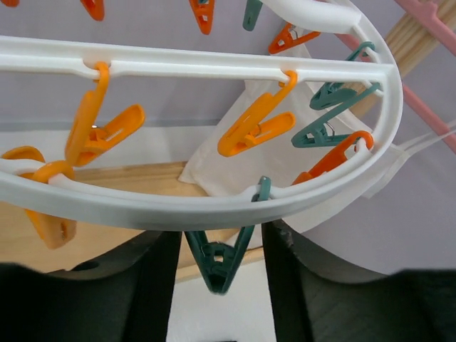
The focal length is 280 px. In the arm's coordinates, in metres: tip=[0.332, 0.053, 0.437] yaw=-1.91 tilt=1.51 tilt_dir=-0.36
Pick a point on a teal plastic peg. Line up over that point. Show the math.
Teal plastic peg: at (212, 263)
Going straight down, the gripper lands at: (146, 323)
Error right in the image ~ -0.001 m
Error up in the image ~ -0.026 m (measured parallel to the ground, though from here the point appears above the landing spot)
Image right, in the arm's axes = (cos(yaw), sin(yaw)) = (cos(-1.91), sin(-1.91)) = (-0.333, -0.943)
Image up, in the arm's axes = (-sin(yaw), cos(yaw)) = (0.943, -0.333)
Move = error right * image right + error up * image up = -0.001 * (-0.333, -0.943) + (-0.026) * (0.943, -0.333) = (-0.024, 0.010) m
Target = tip + move = (0.332, 0.053) + (-0.024, 0.010) = (0.308, 0.063) m
Length of the move = sqrt((-0.024)**2 + 0.010**2) = 0.026 m
Already lined up (within 0.02 m)? 0.026 >= 0.02, so no
